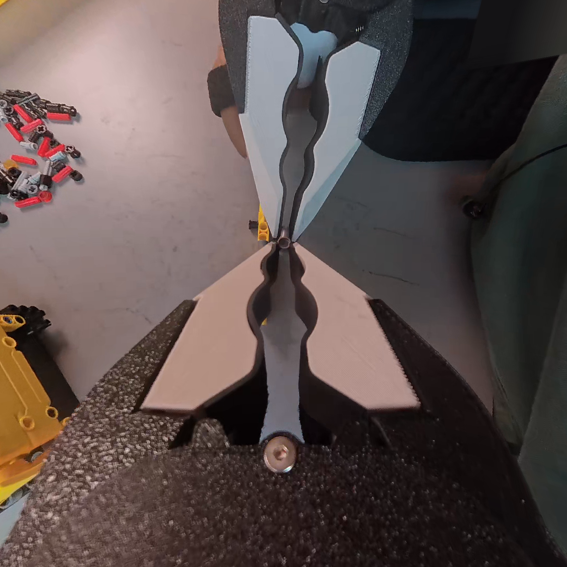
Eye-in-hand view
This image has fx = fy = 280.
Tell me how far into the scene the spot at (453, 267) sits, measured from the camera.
22.6 cm

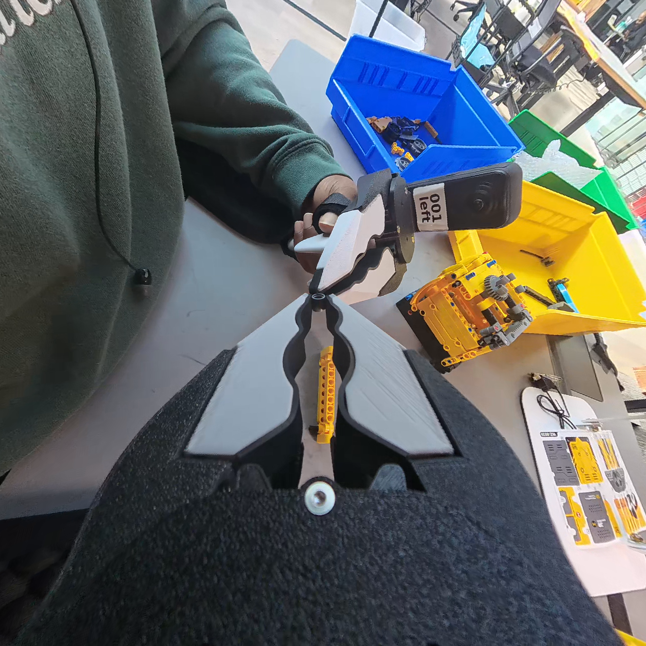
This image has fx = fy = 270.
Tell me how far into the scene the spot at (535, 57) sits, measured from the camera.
254.3 cm

